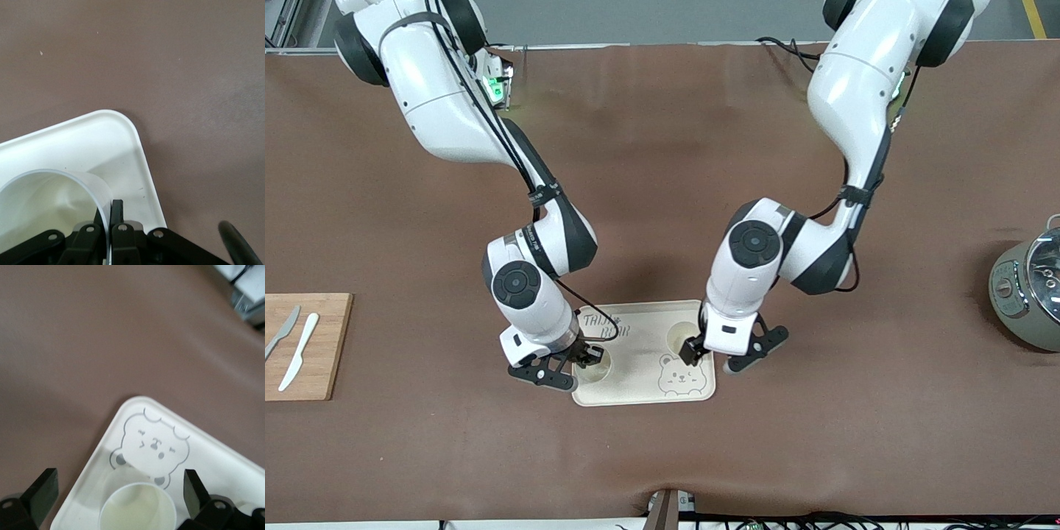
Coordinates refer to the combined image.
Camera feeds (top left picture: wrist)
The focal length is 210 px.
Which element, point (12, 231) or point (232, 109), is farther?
point (232, 109)

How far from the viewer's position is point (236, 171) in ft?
0.67

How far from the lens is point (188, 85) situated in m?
0.21

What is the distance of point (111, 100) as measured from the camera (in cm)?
21.7

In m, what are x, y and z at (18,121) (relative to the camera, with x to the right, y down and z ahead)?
(-0.124, -0.012, 0.226)

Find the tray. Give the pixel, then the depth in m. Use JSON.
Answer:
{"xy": [85, 143], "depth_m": 0.215}

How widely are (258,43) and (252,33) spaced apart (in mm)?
11

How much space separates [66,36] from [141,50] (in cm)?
8.1

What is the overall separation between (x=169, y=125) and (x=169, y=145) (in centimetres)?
1.9

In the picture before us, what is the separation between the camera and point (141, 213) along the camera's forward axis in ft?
0.68

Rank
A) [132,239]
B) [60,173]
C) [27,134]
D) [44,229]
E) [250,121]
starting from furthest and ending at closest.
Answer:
1. [27,134]
2. [250,121]
3. [44,229]
4. [60,173]
5. [132,239]

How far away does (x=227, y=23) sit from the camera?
8.21 inches

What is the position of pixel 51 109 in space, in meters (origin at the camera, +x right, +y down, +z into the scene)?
(-0.086, -0.024, 0.223)

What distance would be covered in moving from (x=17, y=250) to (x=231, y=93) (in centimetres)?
20.6

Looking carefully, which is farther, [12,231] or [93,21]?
[93,21]

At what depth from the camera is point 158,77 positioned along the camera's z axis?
21.4 centimetres

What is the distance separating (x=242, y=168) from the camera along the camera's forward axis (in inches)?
8.02

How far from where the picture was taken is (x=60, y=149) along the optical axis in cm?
21.8
